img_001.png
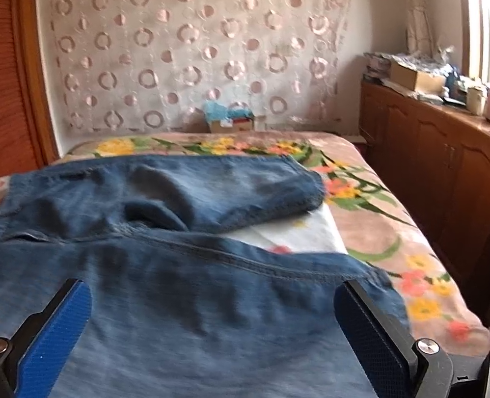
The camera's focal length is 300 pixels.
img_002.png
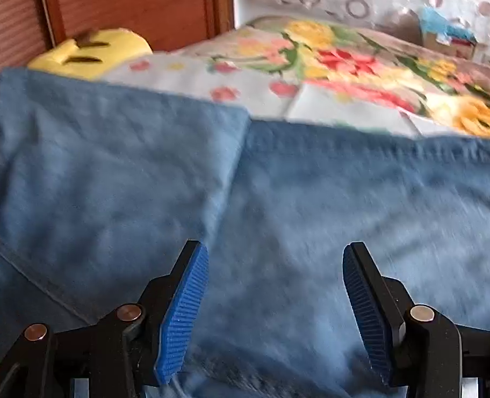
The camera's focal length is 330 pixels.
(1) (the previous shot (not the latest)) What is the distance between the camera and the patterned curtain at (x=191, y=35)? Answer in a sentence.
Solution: From where the picture was taken, the patterned curtain at (x=191, y=35) is about 1.92 metres away.
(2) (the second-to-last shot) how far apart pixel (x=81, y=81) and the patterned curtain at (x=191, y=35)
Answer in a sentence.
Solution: Pixel (x=81, y=81) and the patterned curtain at (x=191, y=35) sit about 0.93 metres from each other.
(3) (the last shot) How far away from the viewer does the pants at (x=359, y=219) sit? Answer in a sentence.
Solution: Measured from the camera, the pants at (x=359, y=219) are 0.28 metres away.
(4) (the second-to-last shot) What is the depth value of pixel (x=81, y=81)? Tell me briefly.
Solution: The scene depth at pixel (x=81, y=81) is 2.03 metres.
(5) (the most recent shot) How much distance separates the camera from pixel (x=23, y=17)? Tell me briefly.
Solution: Looking through the camera, pixel (x=23, y=17) is about 0.60 metres away.
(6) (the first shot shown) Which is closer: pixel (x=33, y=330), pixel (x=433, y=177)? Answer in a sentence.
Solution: Measured from the camera, the closer of pixel (x=33, y=330) and pixel (x=433, y=177) is pixel (x=33, y=330).
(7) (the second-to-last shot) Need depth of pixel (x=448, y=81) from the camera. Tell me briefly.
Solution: The camera sees pixel (x=448, y=81) at a depth of 1.35 metres.
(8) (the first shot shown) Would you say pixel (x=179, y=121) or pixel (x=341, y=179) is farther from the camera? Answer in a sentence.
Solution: Given pixel (x=179, y=121) and pixel (x=341, y=179), the farther one from the lens is pixel (x=179, y=121).
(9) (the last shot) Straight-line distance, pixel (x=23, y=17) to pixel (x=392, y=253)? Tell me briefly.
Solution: The straight-line distance between pixel (x=23, y=17) and pixel (x=392, y=253) is 0.88 metres.
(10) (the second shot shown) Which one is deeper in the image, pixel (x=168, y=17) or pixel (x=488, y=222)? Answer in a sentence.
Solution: In terms of distance to the camera, between pixel (x=488, y=222) and pixel (x=168, y=17) the larger belongs to pixel (x=168, y=17).
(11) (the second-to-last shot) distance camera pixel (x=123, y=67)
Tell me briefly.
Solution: Pixel (x=123, y=67) has a depth from the camera of 2.00 metres.
